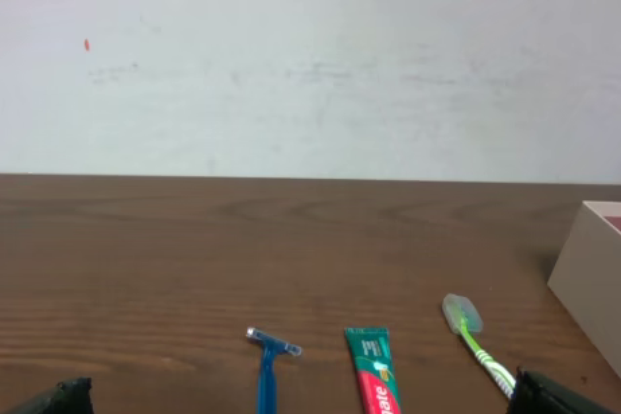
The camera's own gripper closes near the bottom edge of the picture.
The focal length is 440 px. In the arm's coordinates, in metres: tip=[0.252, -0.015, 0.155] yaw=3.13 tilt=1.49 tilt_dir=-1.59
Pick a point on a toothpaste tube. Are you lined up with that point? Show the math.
Toothpaste tube: pixel (366, 338)
Spot straight below the gripper: below the picture
Gap right in the picture ≈ 0.070 m
Gap up in the picture ≈ 0.191 m
Picture right, in the arm's axes = (cos(yaw), sin(yaw)) = (cos(3.13), sin(3.13)) = (-1.000, 0.012)
Picture up, in the arm's axes = (-sin(yaw), cos(yaw)) = (-0.012, -1.000)
Move = gap right * picture right + gap up * picture up = 0.070 * (-1.000, 0.012) + 0.191 * (-0.012, -1.000) = (-0.072, -0.190) m
Goal = tip + move = (0.252, -0.015) + (-0.072, -0.190) = (0.180, -0.205) m
Distance to move = sqrt((-0.072)^2 + (-0.190)^2) = 0.203 m
Lined up (within 0.02 m)? 0.203 >= 0.02, so no
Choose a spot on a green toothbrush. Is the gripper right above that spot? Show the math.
Green toothbrush: pixel (459, 309)
Spot straight below the gripper: below the picture
Gap right in the picture ≈ 0.154 m
Gap up in the picture ≈ 0.227 m
Picture right, in the arm's axes = (cos(yaw), sin(yaw)) = (cos(3.13), sin(3.13)) = (-1.000, 0.012)
Picture up, in the arm's axes = (-sin(yaw), cos(yaw)) = (-0.012, -1.000)
Move = gap right * picture right + gap up * picture up = 0.154 * (-1.000, 0.012) + 0.227 * (-0.012, -1.000) = (-0.157, -0.225) m
Goal = tip + move = (0.252, -0.015) + (-0.157, -0.225) = (0.095, -0.240) m
Distance to move = sqrt((-0.157)^2 + (-0.225)^2) = 0.274 m
Lined up (within 0.02 m)? 0.274 >= 0.02, so no
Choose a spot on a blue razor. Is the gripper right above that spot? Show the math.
Blue razor: pixel (273, 344)
Spot straight below the gripper: below the picture
Gap right in the picture ≈ -0.002 m
Gap up in the picture ≈ 0.186 m
Picture right, in the arm's axes = (cos(yaw), sin(yaw)) = (cos(3.13), sin(3.13)) = (-1.000, 0.012)
Picture up, in the arm's axes = (-sin(yaw), cos(yaw)) = (-0.012, -1.000)
Move = gap right * picture right + gap up * picture up = -0.002 * (-1.000, 0.012) + 0.186 * (-0.012, -1.000) = (0.000, -0.186) m
Goal = tip + move = (0.252, -0.015) + (0.000, -0.186) = (0.252, -0.201) m
Distance to move = sqrt(0.000^2 + (-0.186)^2) = 0.186 m
Lined up (within 0.02 m)? 0.186 >= 0.02, so no
